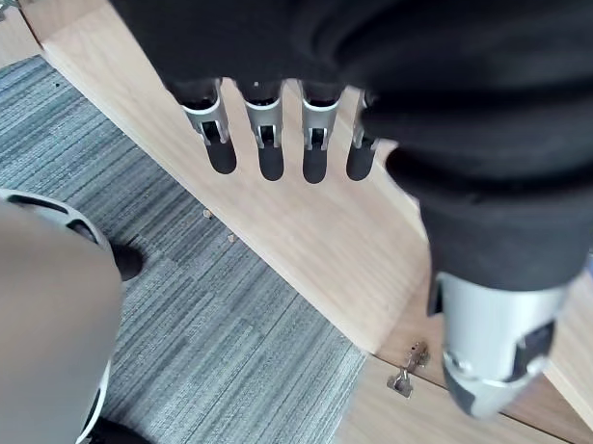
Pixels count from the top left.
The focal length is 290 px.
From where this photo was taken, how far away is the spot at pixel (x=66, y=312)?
16.6 cm
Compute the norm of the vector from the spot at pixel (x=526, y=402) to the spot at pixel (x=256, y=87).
46.8 cm
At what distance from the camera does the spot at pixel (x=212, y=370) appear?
54.5 cm
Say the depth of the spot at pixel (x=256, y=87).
12.6 cm
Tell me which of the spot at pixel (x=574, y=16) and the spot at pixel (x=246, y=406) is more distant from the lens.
The spot at pixel (x=246, y=406)
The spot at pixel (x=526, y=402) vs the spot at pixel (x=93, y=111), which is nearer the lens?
The spot at pixel (x=526, y=402)
